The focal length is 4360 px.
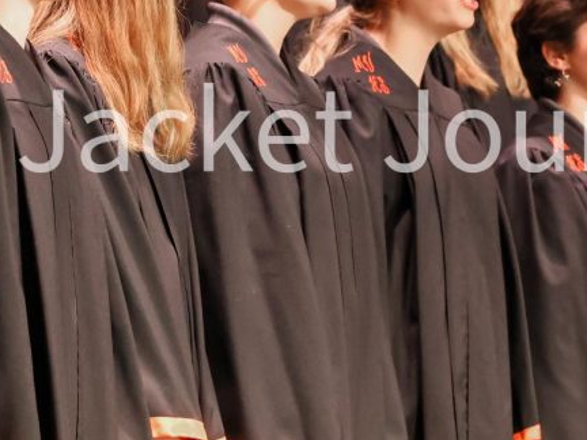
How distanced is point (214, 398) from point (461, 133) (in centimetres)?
149

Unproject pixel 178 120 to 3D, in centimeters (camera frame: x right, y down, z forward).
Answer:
(-20, -17, 752)

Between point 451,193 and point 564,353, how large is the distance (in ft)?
1.57

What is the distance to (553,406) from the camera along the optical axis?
880 cm

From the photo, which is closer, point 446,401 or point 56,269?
point 56,269

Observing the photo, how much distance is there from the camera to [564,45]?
9.34m

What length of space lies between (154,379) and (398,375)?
1264 mm

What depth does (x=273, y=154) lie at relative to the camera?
7863mm

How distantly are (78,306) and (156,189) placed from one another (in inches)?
29.0

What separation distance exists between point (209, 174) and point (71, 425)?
111 centimetres

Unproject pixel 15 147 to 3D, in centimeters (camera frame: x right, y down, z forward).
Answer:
(-43, -11, 674)

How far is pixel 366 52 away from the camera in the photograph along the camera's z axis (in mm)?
8728

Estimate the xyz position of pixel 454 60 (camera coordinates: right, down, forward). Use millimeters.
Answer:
(344, -342, 9328)

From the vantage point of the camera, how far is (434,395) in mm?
8358

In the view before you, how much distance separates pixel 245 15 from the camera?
8.22 m

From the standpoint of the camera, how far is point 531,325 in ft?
29.1

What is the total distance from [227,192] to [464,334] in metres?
0.93

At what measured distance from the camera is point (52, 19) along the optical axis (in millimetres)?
7601

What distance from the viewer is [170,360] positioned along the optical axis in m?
7.24
